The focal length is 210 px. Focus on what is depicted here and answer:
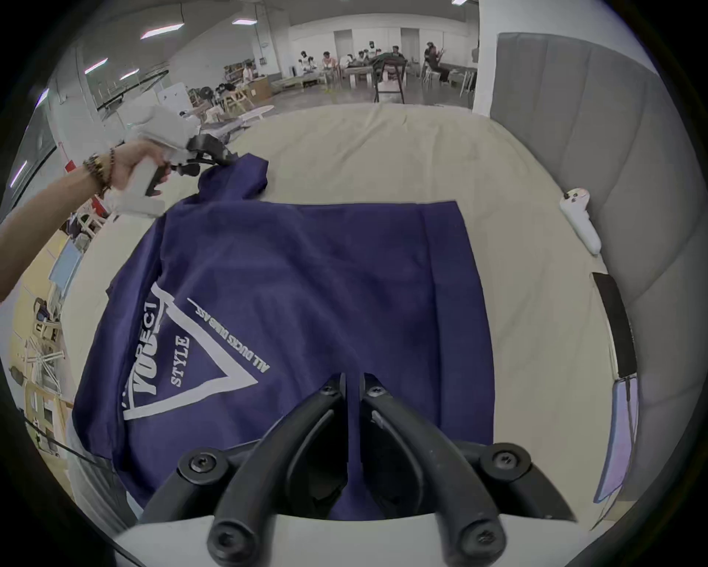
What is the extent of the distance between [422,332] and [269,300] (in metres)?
0.138

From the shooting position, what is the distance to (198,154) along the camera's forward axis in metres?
0.264

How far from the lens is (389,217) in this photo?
0.213m

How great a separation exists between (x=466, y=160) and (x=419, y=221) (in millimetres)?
226

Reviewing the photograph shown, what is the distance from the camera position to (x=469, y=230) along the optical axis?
0.701 feet

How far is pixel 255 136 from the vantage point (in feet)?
1.603

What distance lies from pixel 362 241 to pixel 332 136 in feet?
1.134

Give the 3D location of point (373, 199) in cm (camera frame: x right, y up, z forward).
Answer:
(2.5, 10.7, 25.2)

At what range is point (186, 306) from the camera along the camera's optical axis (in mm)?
190

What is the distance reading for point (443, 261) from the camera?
0.188 m

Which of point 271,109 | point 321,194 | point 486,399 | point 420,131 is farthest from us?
point 271,109

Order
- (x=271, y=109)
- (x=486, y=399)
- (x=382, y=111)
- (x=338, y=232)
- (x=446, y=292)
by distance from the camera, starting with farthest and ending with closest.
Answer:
1. (x=271, y=109)
2. (x=382, y=111)
3. (x=338, y=232)
4. (x=446, y=292)
5. (x=486, y=399)

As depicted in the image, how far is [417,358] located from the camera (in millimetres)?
150

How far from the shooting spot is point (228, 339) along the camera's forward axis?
0.574ft

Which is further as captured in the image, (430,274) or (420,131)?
(420,131)

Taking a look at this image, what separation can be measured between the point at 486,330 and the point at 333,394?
5.51 inches

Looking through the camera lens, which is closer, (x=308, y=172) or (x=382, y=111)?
(x=308, y=172)

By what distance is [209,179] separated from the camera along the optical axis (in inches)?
11.96

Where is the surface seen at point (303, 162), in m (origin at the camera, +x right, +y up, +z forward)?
(-0.089, 0.216, 0.328)

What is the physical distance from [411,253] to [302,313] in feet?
0.374

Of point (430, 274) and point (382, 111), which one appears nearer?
point (430, 274)

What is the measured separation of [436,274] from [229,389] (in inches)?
8.45

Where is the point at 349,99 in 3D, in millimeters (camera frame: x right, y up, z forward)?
(-70, 3111, 2632)
